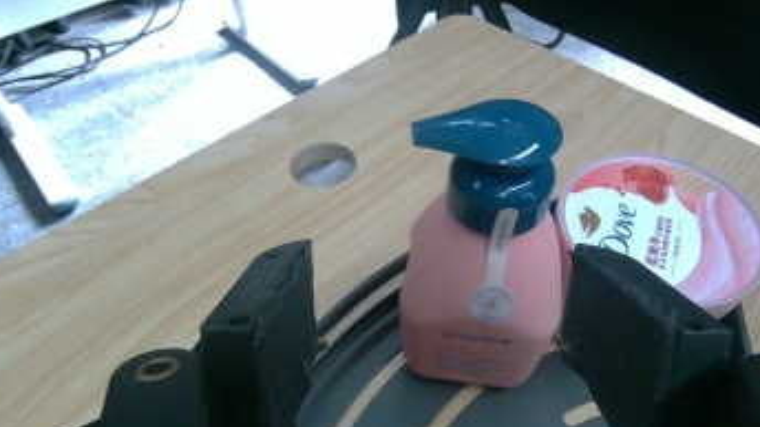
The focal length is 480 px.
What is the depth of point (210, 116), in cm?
137.0
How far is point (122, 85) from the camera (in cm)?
147.9
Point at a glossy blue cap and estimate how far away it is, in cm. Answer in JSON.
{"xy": [502, 136], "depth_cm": 15.3}
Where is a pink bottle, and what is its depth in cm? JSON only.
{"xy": [480, 290], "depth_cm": 18.4}
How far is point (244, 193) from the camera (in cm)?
34.8
